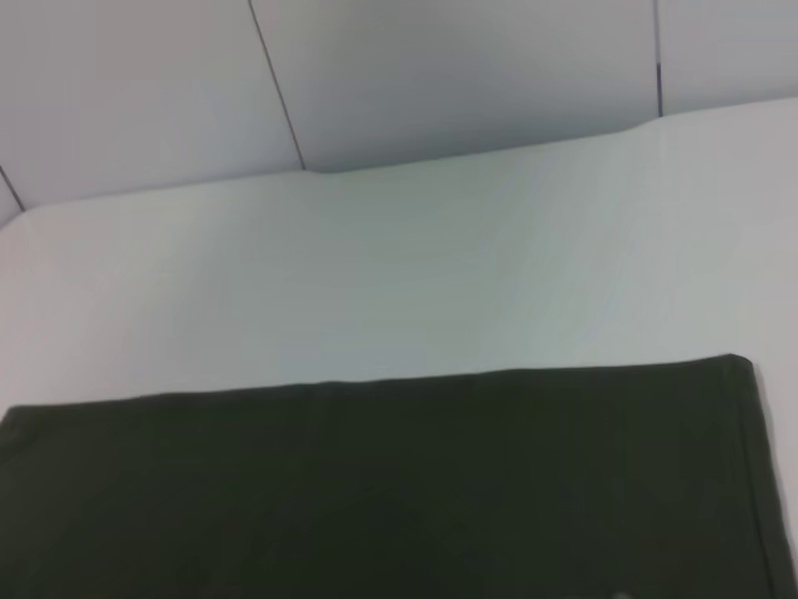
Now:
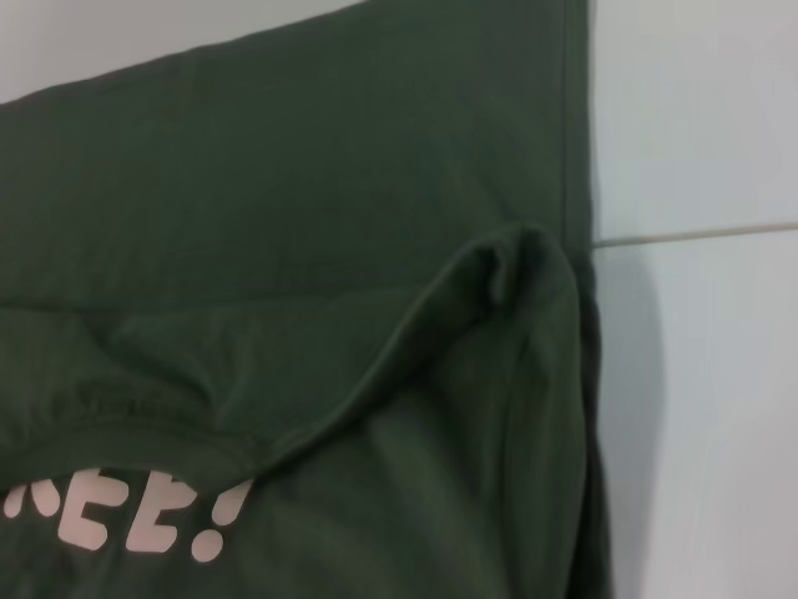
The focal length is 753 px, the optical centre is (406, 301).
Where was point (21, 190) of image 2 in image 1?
[120, 506]
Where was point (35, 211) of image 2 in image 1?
[132, 535]
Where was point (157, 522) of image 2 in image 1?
out of view
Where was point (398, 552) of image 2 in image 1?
out of view
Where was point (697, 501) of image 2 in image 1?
out of view
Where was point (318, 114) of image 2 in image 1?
[468, 481]
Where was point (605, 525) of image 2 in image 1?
out of view
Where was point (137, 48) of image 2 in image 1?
[266, 369]
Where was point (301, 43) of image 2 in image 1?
[445, 397]
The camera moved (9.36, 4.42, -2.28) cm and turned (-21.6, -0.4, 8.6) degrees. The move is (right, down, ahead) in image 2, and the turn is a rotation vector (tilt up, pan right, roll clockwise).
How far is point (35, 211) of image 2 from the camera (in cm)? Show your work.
Match in image 1: (132, 535)
Lens distortion: small
With the camera's turn undone = (132, 535) rotated by (21.6, 0.4, -8.6) degrees = (167, 280)
Disparity in x = 167 - 35 = 132 px
Pixels from centre = 167 - 406 = -239 px
Depth = (focal length · move right - pixels from centre · move ahead) / disparity = (753 · 9.36 - (-239) · (-2.28)) / 132 = (7048.08 - 544.92) / 132 = 6503.16 / 132 = 49.3 cm
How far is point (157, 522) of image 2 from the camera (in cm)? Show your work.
Match in image 1: out of view, so can't triangulate
Depth by eye ≈ 33.3 cm
